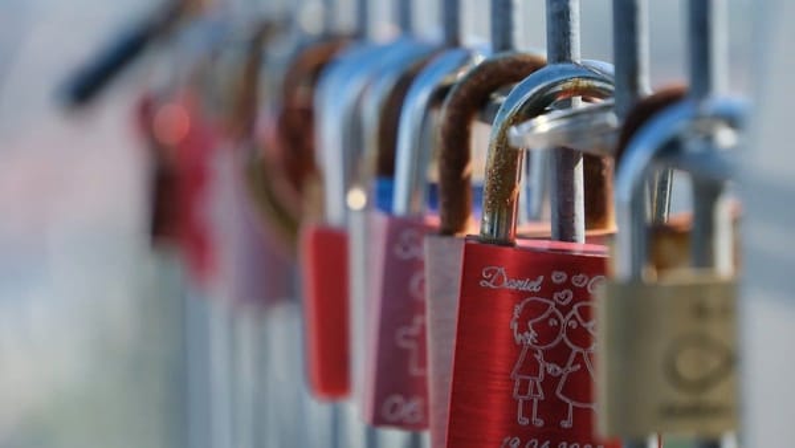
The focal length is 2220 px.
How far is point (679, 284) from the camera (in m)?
0.252
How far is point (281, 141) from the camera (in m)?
0.523
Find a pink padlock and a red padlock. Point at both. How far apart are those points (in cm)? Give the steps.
Pink padlock: pixel (396, 325), depth: about 38.0 cm
Red padlock: pixel (333, 228), depth: about 45.9 cm
Difference across the image: about 2.1 cm
Depth difference = 45.9 - 38.0 = 7.9 cm
Total distance = sqrt(difference across the image^2 + depth difference^2) = sqrt(2.1^2 + 7.9^2) = 8.2 cm
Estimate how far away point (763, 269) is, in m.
0.242
